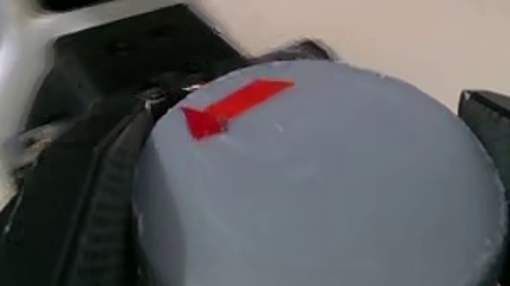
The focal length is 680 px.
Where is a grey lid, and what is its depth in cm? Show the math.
Pixel: (319, 222)
Opposite edges: (139, 224), (505, 224)
Span in pixels = 505 - 139 = 366 px
Physical span ≈ 4.3 cm
Distance = focal length × physical span / span in pixels = 680 × 4.3 / 366 = 8.0 cm
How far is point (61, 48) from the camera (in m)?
0.146
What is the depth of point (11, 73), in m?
0.153
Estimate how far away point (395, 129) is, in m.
0.088
